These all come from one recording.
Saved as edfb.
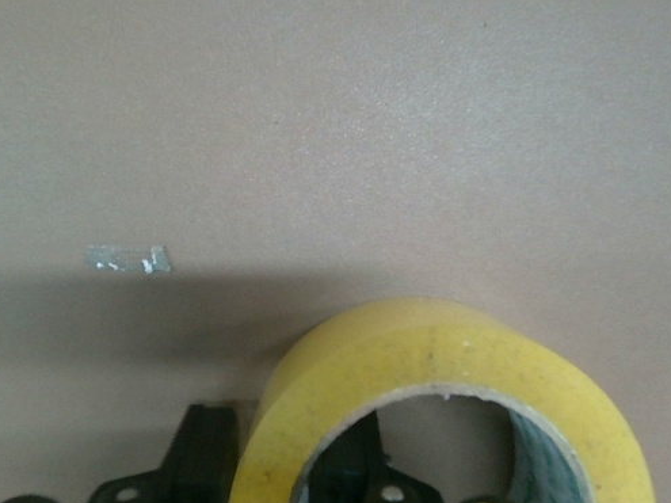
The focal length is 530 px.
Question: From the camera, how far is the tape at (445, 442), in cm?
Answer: 17.5

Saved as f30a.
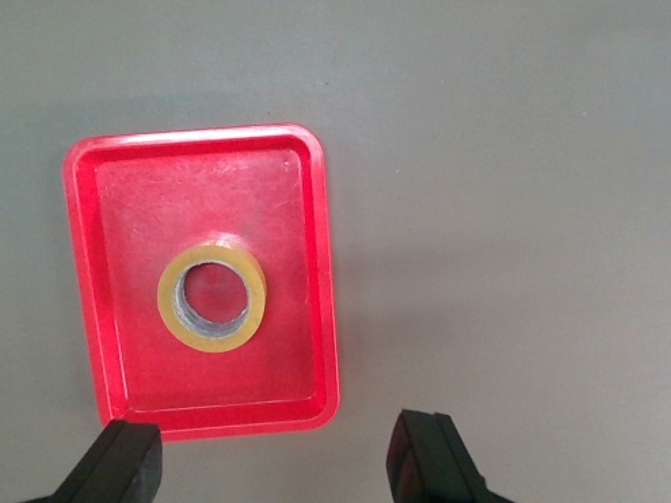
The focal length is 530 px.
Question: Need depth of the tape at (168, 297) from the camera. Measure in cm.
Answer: 52.6

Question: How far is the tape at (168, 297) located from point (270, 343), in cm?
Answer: 13.0

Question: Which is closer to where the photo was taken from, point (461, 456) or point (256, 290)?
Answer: point (461, 456)

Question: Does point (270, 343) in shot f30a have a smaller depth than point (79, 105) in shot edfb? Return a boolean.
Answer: False

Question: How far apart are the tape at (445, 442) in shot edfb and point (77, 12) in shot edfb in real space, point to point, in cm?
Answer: 18.4

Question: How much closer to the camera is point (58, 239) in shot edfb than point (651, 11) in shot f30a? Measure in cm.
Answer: 40.0

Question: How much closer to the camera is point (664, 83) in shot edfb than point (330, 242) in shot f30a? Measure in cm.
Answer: 40.9

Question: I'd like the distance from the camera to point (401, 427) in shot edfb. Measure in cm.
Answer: 17.4

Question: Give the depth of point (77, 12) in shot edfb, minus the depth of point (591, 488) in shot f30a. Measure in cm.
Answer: -49.3

